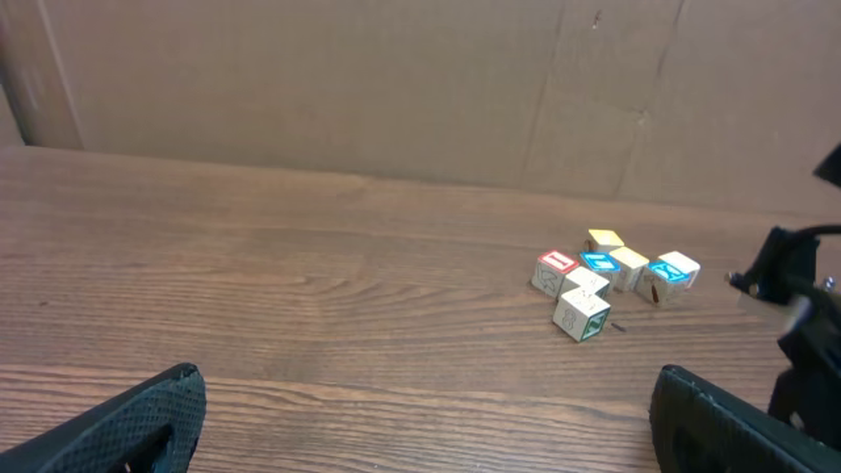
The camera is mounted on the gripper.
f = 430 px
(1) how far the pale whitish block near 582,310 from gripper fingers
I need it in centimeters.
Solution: Roughly 28.7 centimeters
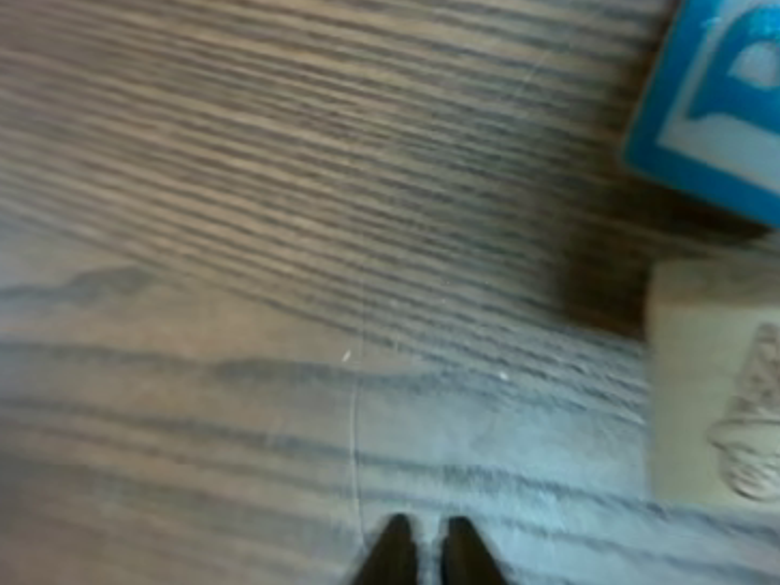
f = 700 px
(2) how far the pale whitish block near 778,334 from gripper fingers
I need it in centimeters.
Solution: Roughly 5.4 centimeters
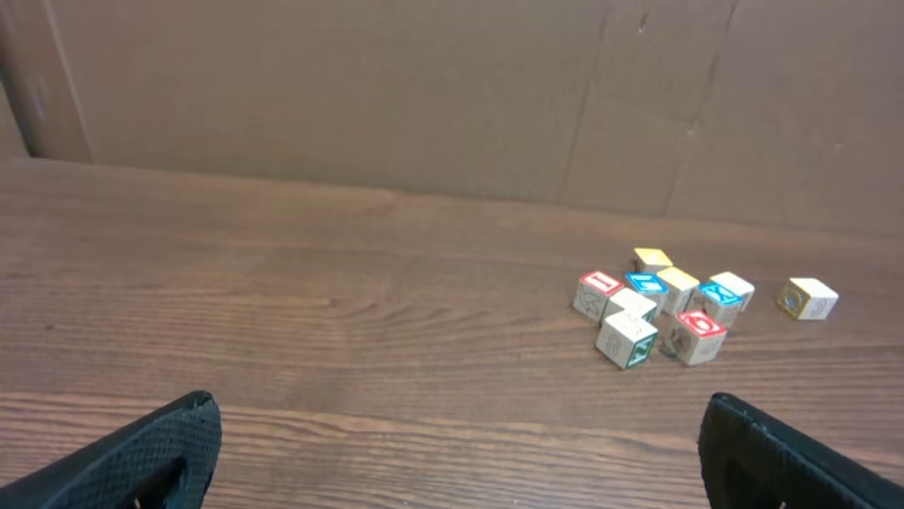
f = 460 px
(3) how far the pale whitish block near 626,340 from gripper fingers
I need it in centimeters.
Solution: Roughly 28.7 centimeters
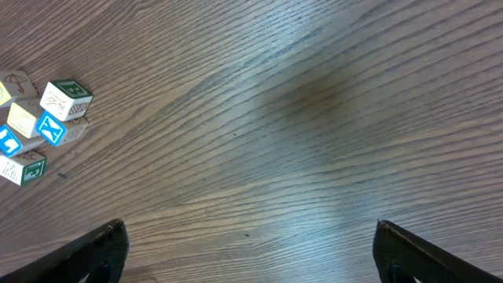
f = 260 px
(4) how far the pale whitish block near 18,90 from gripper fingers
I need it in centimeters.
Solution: Roughly 31.8 centimeters
